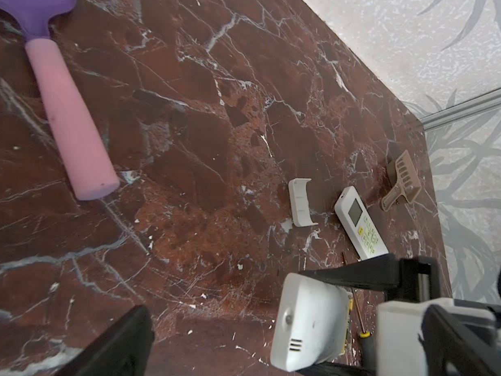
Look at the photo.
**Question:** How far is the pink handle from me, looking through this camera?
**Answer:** 18 centimeters

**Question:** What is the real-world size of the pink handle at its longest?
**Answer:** 10 centimeters

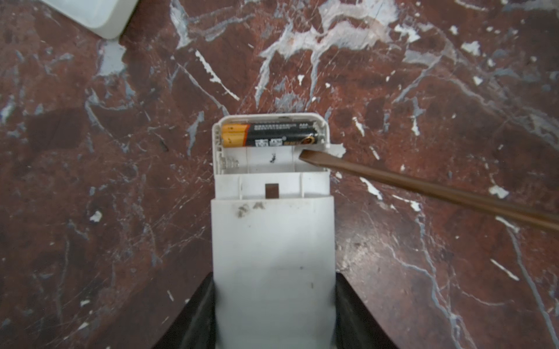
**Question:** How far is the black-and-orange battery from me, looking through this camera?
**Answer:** 9 centimeters

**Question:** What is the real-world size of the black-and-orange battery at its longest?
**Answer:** 4 centimeters

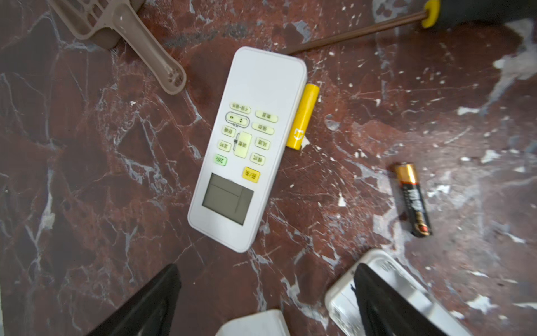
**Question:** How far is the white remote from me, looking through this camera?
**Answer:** 13 centimeters

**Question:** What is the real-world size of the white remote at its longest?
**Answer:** 13 centimeters

